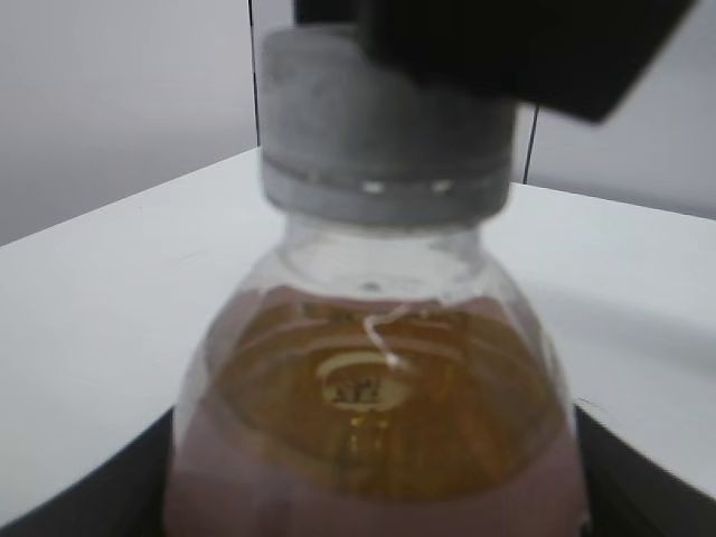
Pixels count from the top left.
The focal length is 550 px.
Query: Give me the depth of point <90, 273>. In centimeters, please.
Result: 42.8 centimeters
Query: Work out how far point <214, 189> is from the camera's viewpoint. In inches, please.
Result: 23.2 inches
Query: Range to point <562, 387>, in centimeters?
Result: 31.2 centimeters
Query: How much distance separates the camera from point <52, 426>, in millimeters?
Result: 289 millimeters
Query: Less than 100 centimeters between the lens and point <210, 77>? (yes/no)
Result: yes
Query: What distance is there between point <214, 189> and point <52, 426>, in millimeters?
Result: 339 millimeters
